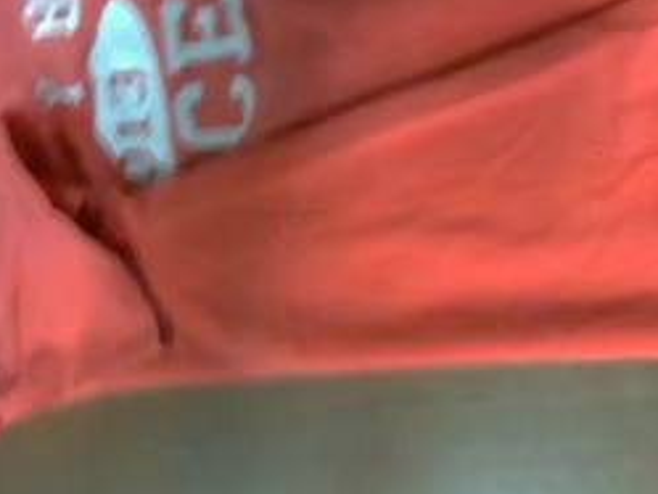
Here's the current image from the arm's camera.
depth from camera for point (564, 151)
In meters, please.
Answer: About 0.29 m from the camera.
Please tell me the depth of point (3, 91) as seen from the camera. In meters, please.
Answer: Somewhere near 0.53 m.
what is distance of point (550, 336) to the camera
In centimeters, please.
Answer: 30 cm from the camera.
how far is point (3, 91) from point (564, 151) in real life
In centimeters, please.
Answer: About 36 cm.
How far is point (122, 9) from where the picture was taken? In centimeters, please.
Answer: Around 45 cm.
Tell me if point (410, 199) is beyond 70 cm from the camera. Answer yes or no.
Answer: no
